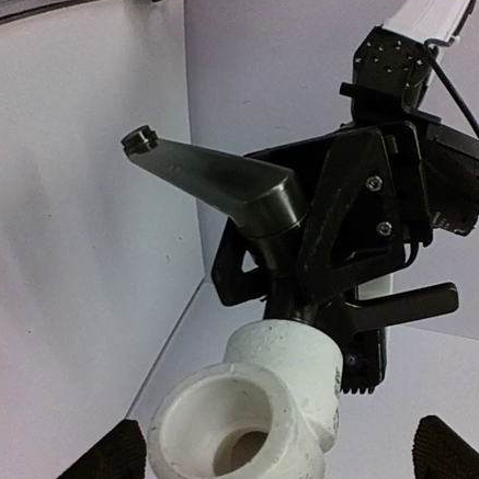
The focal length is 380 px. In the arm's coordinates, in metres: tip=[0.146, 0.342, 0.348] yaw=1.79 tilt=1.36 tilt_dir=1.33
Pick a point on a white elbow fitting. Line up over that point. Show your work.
White elbow fitting: pixel (240, 434)
Where the gripper would land: (252, 429)
Gap right in the image: about -0.002 m
Gap up in the image: about -0.002 m
Image right, in the arm's axes = (cos(yaw), sin(yaw)) = (cos(1.79), sin(1.79)) = (-0.217, 0.976)
Image up, in the arm's axes = (-sin(yaw), cos(yaw)) = (-0.976, -0.217)
Move = gap right * image right + gap up * image up = -0.002 * (-0.217, 0.976) + (-0.002) * (-0.976, -0.217) = (0.002, -0.002) m
Target = tip + move = (0.146, 0.342) + (0.002, -0.002) = (0.148, 0.340) m
Length of the move = sqrt(0.002^2 + (-0.002)^2) = 0.003 m
Lined up before moving (within 0.02 m)? 0.003 < 0.02, so yes
